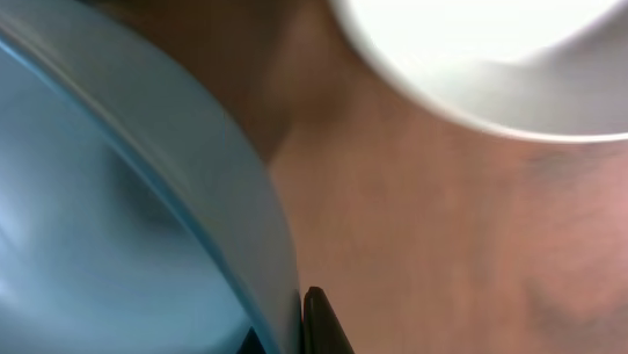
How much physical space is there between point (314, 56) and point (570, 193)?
11.1 cm

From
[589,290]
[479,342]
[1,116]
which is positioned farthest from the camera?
[479,342]

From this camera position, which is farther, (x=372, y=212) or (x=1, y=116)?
(x=372, y=212)

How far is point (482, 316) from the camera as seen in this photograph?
173 mm

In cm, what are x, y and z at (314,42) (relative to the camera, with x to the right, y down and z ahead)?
(0.0, -5.7, 15.9)

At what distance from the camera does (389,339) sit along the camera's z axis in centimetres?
20.2

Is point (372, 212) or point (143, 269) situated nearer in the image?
point (143, 269)

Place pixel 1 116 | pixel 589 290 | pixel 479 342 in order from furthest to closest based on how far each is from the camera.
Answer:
pixel 479 342
pixel 589 290
pixel 1 116

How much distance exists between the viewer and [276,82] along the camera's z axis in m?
0.174

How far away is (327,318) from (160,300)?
3.50 inches

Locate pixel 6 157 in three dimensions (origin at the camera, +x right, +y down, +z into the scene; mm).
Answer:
(-108, -7, 125)

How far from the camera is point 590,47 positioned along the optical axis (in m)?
0.120

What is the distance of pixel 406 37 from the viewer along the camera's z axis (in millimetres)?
141

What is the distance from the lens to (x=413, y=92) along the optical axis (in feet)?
0.492

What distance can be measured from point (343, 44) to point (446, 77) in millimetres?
44

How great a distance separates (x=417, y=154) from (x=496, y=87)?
0.133 ft

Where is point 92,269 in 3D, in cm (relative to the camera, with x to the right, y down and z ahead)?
(-8.6, 3.6, 13.9)

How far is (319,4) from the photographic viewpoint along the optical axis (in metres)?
0.152

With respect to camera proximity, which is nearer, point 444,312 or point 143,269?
point 143,269

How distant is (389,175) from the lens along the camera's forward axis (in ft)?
0.549

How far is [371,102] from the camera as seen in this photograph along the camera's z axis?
6.24 inches

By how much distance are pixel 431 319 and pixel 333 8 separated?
0.491ft

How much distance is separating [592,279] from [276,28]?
0.161 metres
